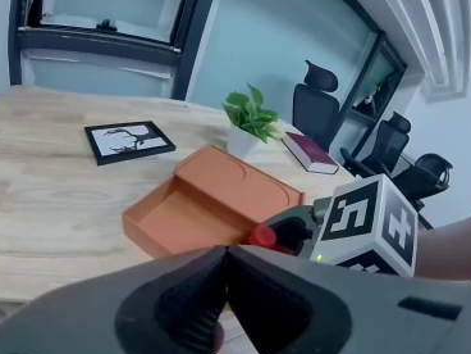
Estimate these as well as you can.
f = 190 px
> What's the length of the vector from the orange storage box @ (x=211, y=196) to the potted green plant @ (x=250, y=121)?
29.1 centimetres
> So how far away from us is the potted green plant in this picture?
54.4 centimetres
